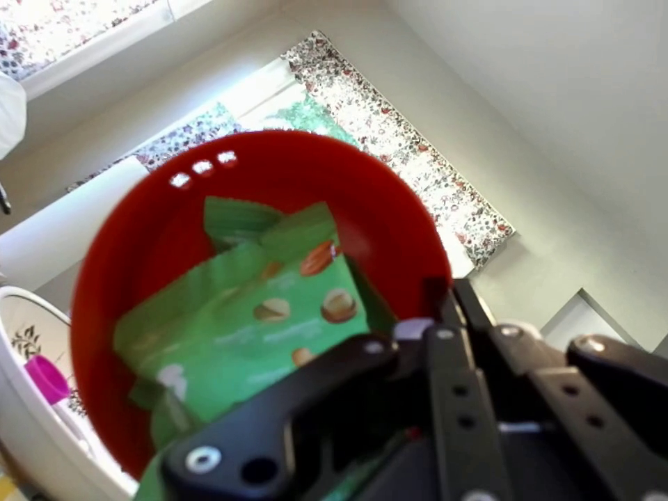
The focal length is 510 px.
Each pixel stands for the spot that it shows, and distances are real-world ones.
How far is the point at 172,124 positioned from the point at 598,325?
81.36 inches

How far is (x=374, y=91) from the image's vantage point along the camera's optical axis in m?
2.388

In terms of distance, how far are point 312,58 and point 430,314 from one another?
97.26 inches

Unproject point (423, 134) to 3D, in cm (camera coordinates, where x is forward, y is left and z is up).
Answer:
(233.6, -41.3, 53.5)

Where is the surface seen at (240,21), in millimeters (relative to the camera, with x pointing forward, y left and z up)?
(2401, 433, 1068)

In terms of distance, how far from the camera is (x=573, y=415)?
8.8 cm

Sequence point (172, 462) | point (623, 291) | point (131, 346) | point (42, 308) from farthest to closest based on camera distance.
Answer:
point (623, 291)
point (42, 308)
point (131, 346)
point (172, 462)

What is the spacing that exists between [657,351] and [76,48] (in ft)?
9.036

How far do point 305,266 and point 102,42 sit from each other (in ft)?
6.809

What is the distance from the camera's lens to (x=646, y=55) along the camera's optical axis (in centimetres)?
169.4

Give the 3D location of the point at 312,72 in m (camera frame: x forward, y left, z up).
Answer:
(2.416, 0.098, 0.839)

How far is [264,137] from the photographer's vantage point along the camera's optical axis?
6.92 inches

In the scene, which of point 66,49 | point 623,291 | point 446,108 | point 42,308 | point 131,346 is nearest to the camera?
point 131,346

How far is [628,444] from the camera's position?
7.8 centimetres

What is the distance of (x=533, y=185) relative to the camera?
2.281 m

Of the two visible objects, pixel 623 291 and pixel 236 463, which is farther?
pixel 623 291

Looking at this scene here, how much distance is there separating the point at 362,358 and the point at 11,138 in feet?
1.749

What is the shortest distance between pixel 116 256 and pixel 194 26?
234.1cm

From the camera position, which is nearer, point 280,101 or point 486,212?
point 486,212

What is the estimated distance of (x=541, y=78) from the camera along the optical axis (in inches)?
81.67

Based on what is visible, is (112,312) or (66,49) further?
(66,49)

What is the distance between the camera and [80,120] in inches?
88.89

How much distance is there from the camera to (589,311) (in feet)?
7.191
